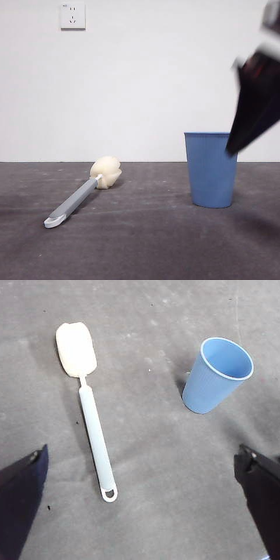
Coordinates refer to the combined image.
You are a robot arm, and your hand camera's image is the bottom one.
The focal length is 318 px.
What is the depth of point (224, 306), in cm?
75.4
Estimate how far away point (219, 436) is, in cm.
50.8
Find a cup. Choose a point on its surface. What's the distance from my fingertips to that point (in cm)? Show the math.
Where the fingertips would meet: pixel (142, 456), depth ≈ 13.3 cm
Cup: pixel (216, 375), depth ≈ 43.2 cm
Forward = object depth - fingertip depth = 43.2 - 13.3 = 29.9 cm
Right of the fingertips ≈ 10.0 cm
Down from the fingertips ≈ -5.0 cm
Total distance = sqrt(forward^2 + right^2 + down^2) = sqrt(29.9^2 + 10.0^2 + (-5.0)^2) = 31.9 cm
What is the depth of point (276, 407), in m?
0.588
